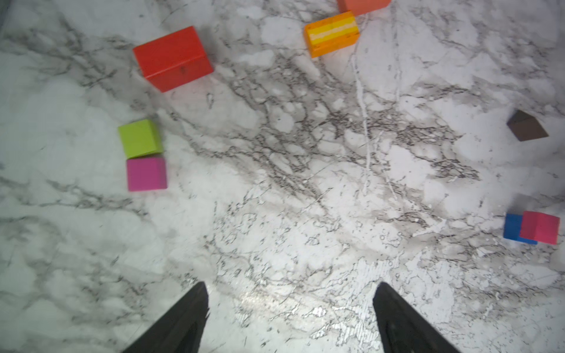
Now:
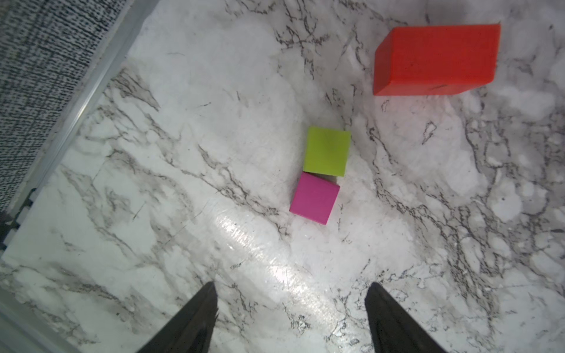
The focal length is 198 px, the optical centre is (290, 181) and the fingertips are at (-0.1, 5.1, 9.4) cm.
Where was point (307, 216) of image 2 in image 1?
[143, 188]
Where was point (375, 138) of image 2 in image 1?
[178, 118]
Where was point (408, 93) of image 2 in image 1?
[180, 82]
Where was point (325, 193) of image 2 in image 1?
[152, 167]
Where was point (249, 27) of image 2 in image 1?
[57, 84]
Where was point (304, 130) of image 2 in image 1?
[119, 132]
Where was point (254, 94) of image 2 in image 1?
[78, 125]
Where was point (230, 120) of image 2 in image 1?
[66, 150]
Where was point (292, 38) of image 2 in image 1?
[91, 80]
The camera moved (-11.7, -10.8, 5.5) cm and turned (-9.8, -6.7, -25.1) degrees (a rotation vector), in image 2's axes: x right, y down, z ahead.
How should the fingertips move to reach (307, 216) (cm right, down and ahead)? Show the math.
In image 1: (143, 188)
Lens distortion: small
Corrected for the turn = (143, 188) rotated by (9.8, 6.7, 25.1) degrees = (189, 100)
Shift in x = 189 - 307 = -118 px
Pixels from centre = 189 - 290 = -101 px
Depth = (focal length × move right - pixels from centre × move ahead) / shift = (198 × (-11.7) - (-101) × 5.5) / (-118) = (-2316.6 - (-555.5)) / (-118) = -1761.1 / (-118) = 14.9 cm
Right of the camera = (x - centre x) × depth / focal length = (307 - 290) × 14.9 / 198 = 1.3 cm
Down from the camera = (y - centre y) × depth / focal length = (216 - 181) × 14.9 / 198 = 2.6 cm
Offset = (right, down, depth) - fingertips = (1.3, 2.6, 14.9) - (-0.1, 5.1, 9.4) = (1.4, -2.5, 5.5) cm
Would the fingertips close on that exact spot? no
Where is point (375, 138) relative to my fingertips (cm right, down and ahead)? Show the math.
In image 1: (178, 118)
Lens distortion: small
Corrected for the turn = (178, 118) rotated by (9.8, 6.7, 25.1) degrees = (243, 44)
Shift in x = 243 - 375 = -132 px
Pixels from centre = 243 - 290 = -47 px
Depth = (focal length × move right - pixels from centre × move ahead) / shift = (198 × (-11.7) - (-47) × 5.5) / (-132) = (-2316.6 - (-258.5)) / (-132) = -2058.1 / (-132) = 15.6 cm
Right of the camera ≈ 6.7 cm
Down from the camera ≈ -3.1 cm
Offset = (right, down, depth) - fingertips = (6.7, -3.1, 15.6) - (-0.1, 5.1, 9.4) = (6.8, -8.2, 6.2) cm
Would the fingertips close on that exact spot? no
